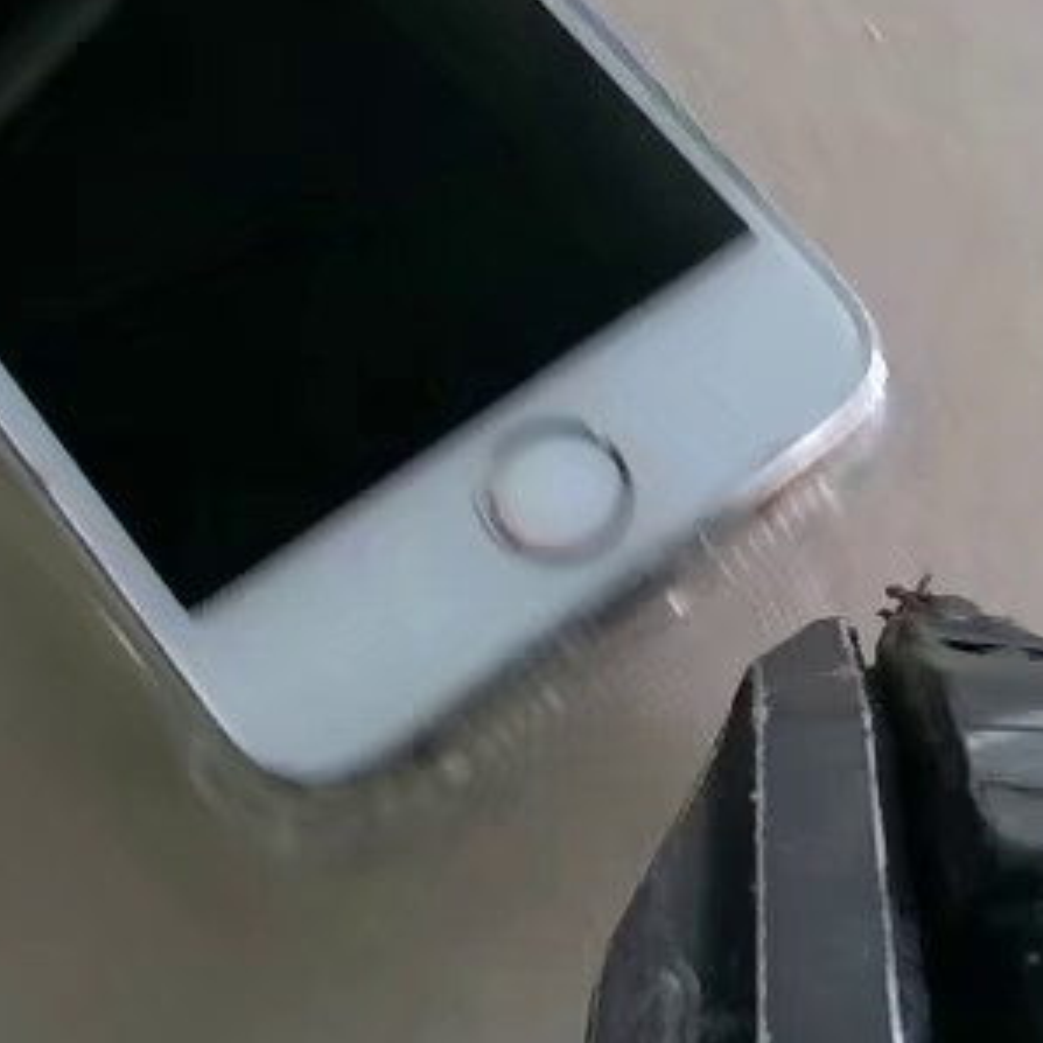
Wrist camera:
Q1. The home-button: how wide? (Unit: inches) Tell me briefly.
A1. Close to 0.4 in.

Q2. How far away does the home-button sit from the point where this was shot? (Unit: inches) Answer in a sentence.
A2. Its depth is about 4.2 in.

